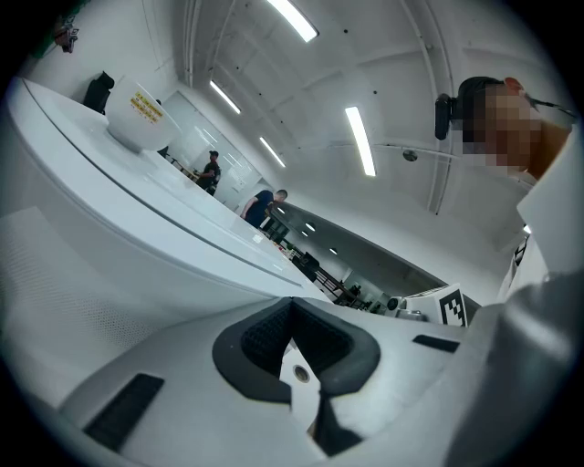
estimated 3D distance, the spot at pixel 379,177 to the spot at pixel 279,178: 3.80 m
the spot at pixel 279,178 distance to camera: 5.53 m
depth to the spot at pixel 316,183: 4.66 m
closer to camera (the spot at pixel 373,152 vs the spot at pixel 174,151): the spot at pixel 373,152
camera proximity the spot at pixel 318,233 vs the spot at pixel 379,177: the spot at pixel 379,177
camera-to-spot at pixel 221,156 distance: 4.11 m
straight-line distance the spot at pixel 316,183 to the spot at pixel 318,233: 1.89 m
